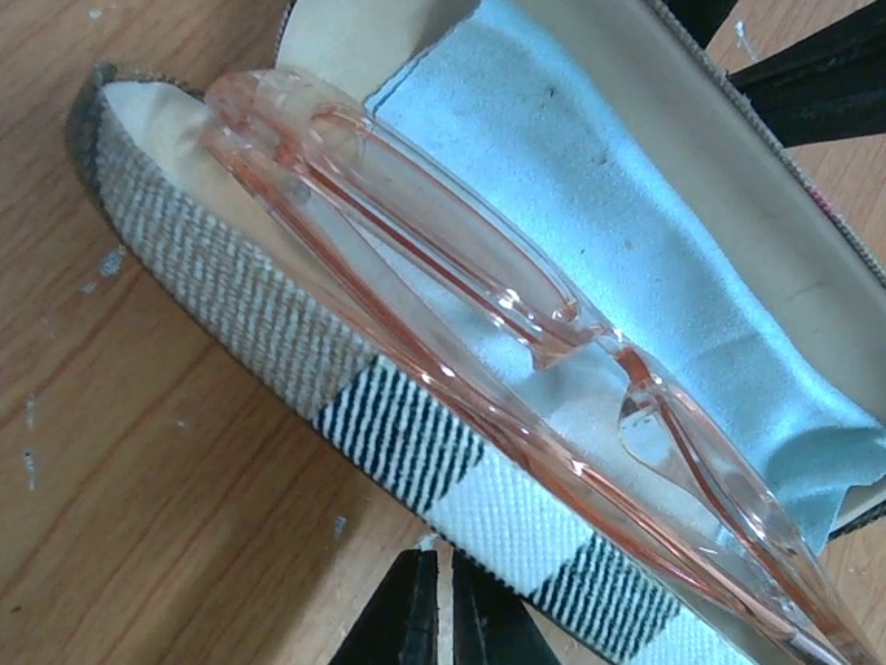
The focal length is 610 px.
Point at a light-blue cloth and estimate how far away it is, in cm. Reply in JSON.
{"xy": [497, 101], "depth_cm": 11.0}
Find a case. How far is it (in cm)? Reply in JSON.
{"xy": [181, 215], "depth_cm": 6.0}
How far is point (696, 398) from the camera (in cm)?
12.6
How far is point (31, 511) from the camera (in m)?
0.096
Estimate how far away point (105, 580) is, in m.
0.099
